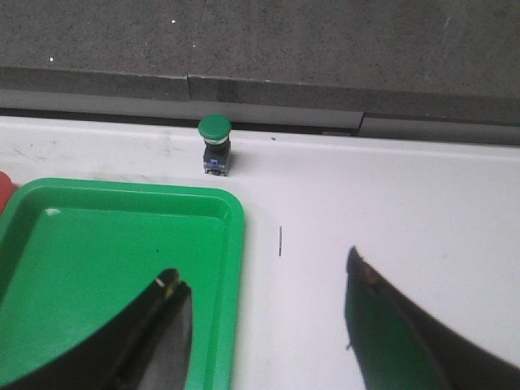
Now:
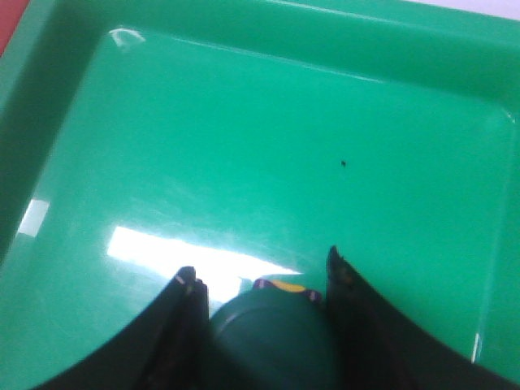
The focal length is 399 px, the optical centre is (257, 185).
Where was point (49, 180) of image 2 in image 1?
[16, 283]
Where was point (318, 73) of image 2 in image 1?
[144, 215]
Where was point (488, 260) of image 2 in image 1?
[215, 277]
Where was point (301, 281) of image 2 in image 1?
hidden
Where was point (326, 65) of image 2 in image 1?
[147, 212]
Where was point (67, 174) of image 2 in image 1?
[24, 279]
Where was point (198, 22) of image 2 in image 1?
[87, 202]
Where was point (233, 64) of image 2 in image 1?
[105, 217]
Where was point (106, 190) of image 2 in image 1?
[45, 282]
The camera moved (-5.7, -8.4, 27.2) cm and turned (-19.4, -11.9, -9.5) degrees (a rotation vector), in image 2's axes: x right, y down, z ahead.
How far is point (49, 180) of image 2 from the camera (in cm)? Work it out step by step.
Match in image 1: (16, 283)
Lens distortion: small
With the camera's turn undone = (16, 283) rotated by (19.4, 11.9, 9.5) degrees = (119, 113)
Shift in x = 119 − 49 = 70 px
Pixels from centre = 119 − 257 = -138 px
Depth = (focal length × move right − pixels from centre × move ahead) / shift = (399 × (-5.7) − (-138) × 27.2) / 70 = (-2274.3 − (-3753.6)) / 70 = 1479.3 / 70 = 21.1 cm
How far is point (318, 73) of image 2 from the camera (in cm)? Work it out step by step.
Match in image 1: (144, 215)
Lens distortion: small
With the camera's turn undone = (144, 215) rotated by (19.4, 11.9, 9.5) degrees = (235, 66)
Shift in x = 235 − 318 = -83 px
Pixels from centre = 235 − 257 = -22 px
Depth = (focal length × move right − pixels from centre × move ahead) / shift = (399 × (-5.7) − (-22) × 27.2) / (-83) = (-2274.3 − (-598.4)) / (-83) = -1675.9 / (-83) = 20.2 cm
